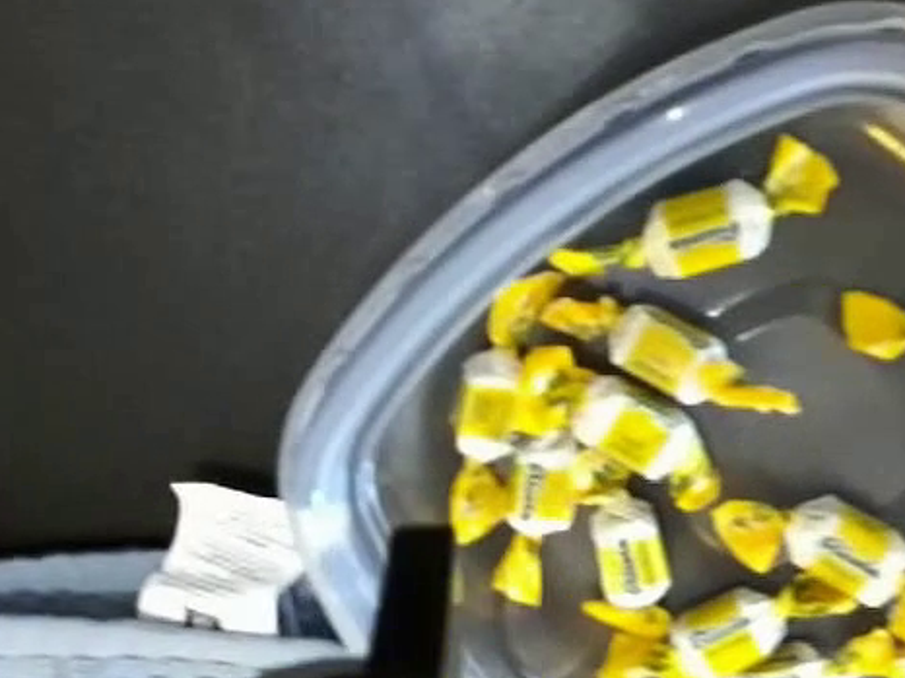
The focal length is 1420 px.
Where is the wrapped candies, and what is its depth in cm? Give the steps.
Location: (845, 546)
Opposite edges: (733, 502), (900, 593)
Size in pixels = sqrt((900 - 733)**2 + (593 - 502)**2) = 190 px
Actual size ~ 4.1 cm
Distance from the camera = focal length * actual size / size in pixels = 1420 * 4.1 / 190 = 30.6 cm
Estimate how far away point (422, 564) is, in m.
0.149
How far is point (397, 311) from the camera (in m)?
0.284
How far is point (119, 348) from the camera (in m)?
0.325
